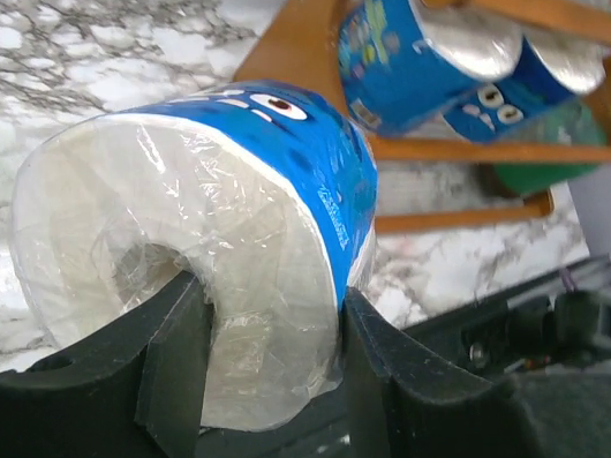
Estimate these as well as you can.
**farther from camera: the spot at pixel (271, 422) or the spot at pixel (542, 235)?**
The spot at pixel (542, 235).

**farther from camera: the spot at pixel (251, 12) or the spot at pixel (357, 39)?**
The spot at pixel (251, 12).

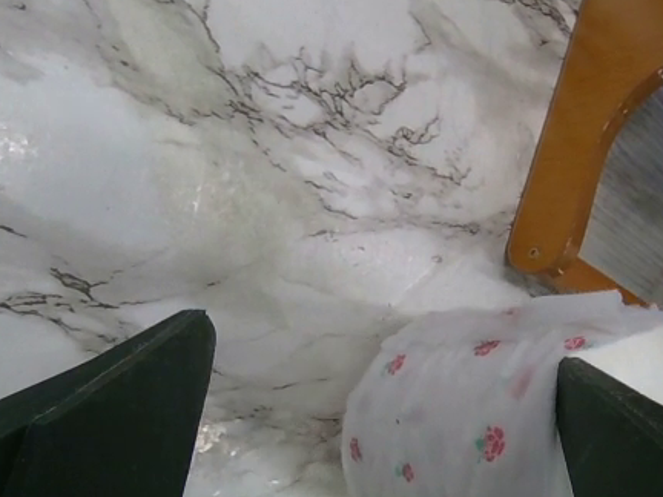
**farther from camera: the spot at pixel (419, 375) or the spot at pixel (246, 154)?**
The spot at pixel (246, 154).

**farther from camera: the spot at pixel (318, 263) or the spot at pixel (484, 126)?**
The spot at pixel (484, 126).

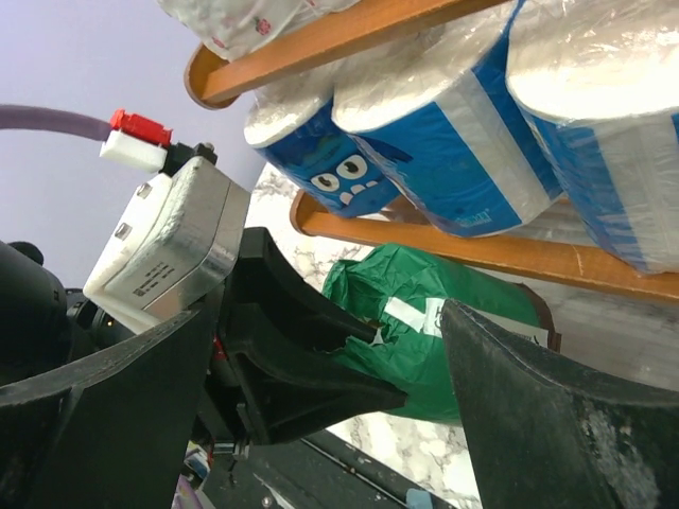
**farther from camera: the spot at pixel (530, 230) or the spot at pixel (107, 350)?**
The spot at pixel (530, 230).

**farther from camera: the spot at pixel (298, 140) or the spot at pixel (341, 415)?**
The spot at pixel (298, 140).

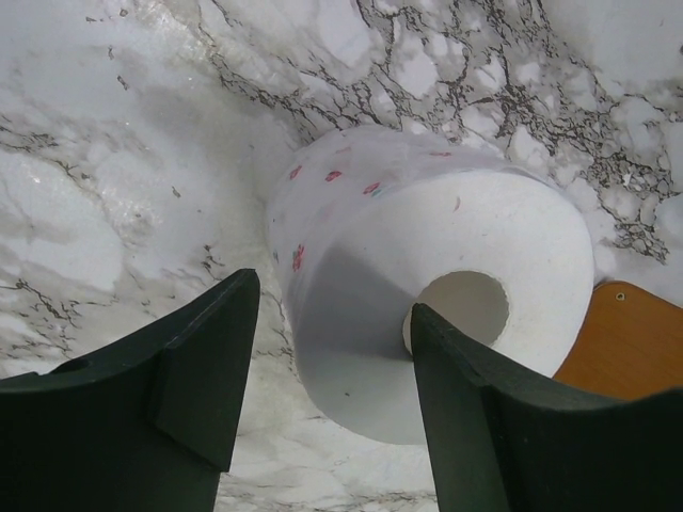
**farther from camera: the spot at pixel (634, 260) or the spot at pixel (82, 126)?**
The spot at pixel (634, 260).

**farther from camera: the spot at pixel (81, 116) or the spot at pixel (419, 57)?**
The spot at pixel (419, 57).

